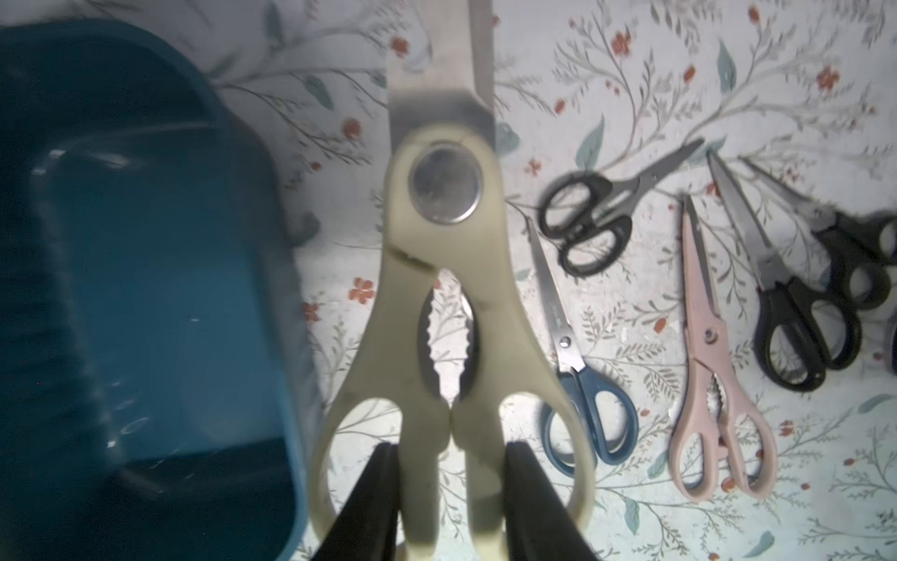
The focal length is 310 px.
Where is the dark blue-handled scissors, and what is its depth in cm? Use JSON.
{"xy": [584, 382], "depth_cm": 21.0}
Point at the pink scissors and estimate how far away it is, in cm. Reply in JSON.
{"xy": [705, 324], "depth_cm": 20.8}
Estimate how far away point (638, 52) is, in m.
0.194
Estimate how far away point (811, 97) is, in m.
0.202
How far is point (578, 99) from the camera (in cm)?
19.5
